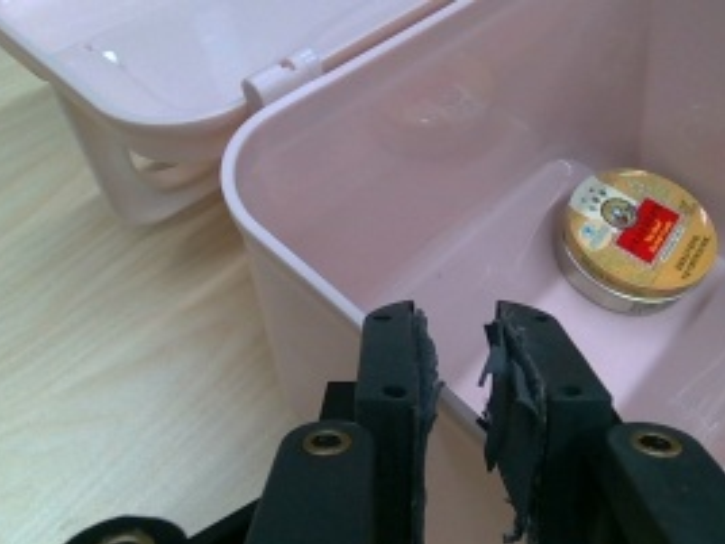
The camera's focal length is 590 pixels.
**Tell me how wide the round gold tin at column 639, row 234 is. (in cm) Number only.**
6.7

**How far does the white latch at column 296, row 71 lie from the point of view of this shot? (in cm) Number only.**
14.5

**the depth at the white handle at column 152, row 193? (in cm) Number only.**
24.1

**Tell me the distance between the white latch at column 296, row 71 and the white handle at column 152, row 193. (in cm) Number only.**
12.4

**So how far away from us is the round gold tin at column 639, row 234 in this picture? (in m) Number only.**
0.265

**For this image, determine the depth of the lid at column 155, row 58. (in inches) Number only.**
7.7

